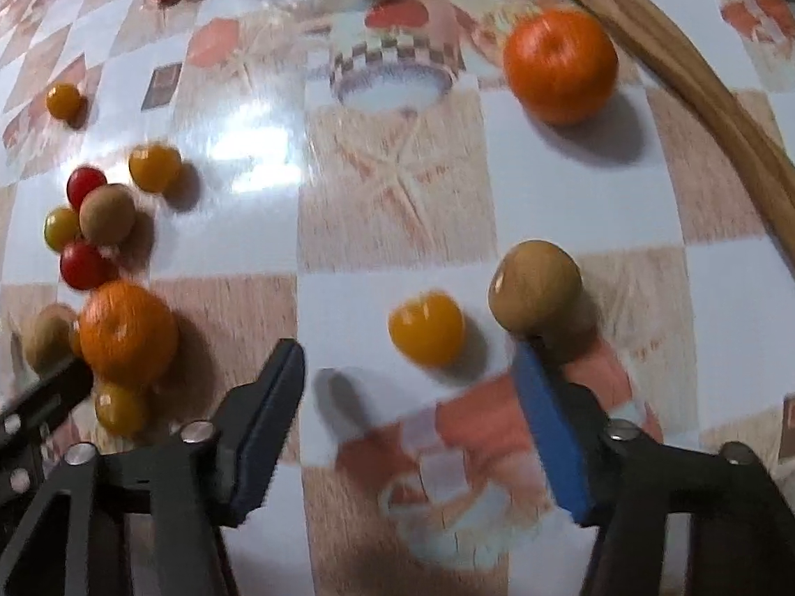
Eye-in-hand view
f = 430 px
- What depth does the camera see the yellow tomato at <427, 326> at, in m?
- ~0.115 m
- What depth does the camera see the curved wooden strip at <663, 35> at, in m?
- ~0.134 m
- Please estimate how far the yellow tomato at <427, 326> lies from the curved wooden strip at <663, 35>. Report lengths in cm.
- ~14.3 cm
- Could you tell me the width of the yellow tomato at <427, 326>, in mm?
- ~21 mm
